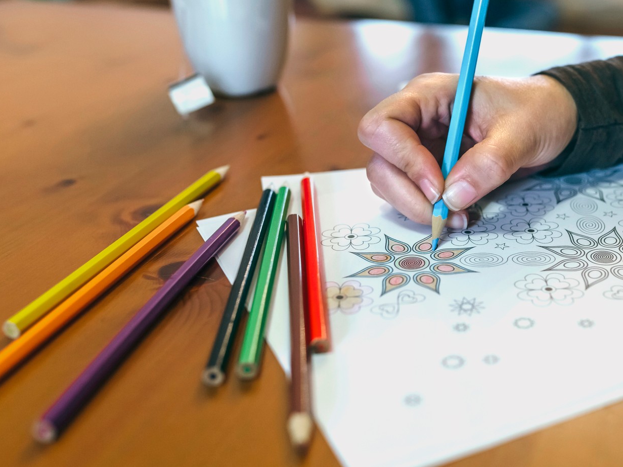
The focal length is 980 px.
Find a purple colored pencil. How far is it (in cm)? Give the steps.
Location: (129, 337)
Opposite edges: (38, 440), (242, 213)
Apparent size = sqrt((242 - 38)^2 + (440 - 213)^2) = 305 px
True size ≈ 12.9 cm
Distance from the camera = focal length * true size / apparent size = 980 * 12.9 / 305 = 41.4 cm
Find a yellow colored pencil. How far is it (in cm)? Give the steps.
Location: (109, 255)
Opposite edges: (4, 333), (225, 166)
Apparent size = sqrt((225 - 4)^2 + (333 - 166)^2) = 277 px
True size ≈ 13.2 cm
Distance from the camera = focal length * true size / apparent size = 980 * 13.2 / 277 = 46.7 cm
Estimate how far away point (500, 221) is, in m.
0.527
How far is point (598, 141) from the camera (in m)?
0.562
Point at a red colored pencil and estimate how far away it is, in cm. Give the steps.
Location: (314, 272)
Opposite edges: (306, 177), (319, 352)
Apparent size = sqrt((319 - 306)^2 + (352 - 177)^2) = 175 px
True size ≈ 8.0 cm
Distance from the camera = focal length * true size / apparent size = 980 * 8.0 / 175 = 44.8 cm
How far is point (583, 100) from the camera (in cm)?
55.8
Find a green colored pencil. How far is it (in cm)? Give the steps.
Location: (263, 289)
Opposite edges: (246, 379), (284, 186)
Apparent size = sqrt((284 - 246)^2 + (379 - 186)^2) = 197 px
True size ≈ 8.8 cm
Distance from the camera = focal length * true size / apparent size = 980 * 8.8 / 197 = 43.8 cm
